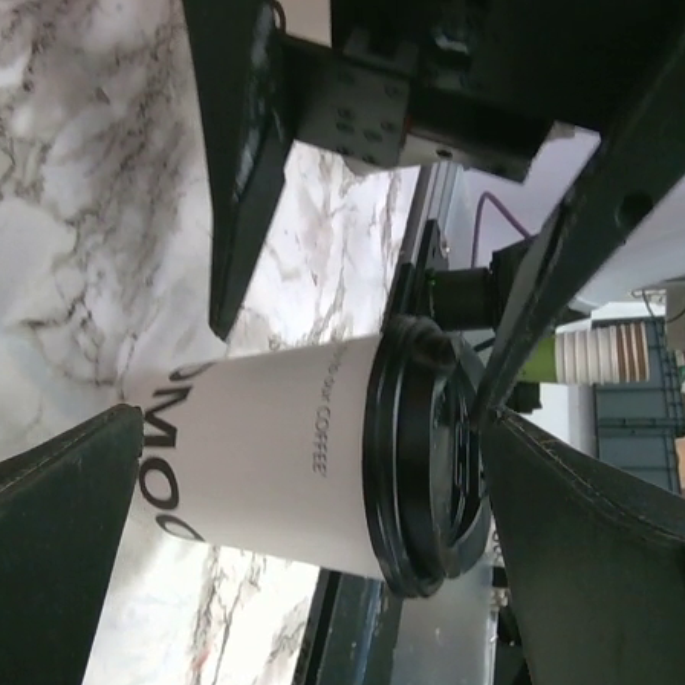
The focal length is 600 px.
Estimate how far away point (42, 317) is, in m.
0.191
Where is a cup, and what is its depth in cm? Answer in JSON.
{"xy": [327, 456], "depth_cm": 17.0}
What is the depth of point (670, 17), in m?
0.126
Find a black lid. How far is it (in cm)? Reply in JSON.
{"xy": [427, 506], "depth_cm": 16.1}
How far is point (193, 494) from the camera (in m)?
0.198
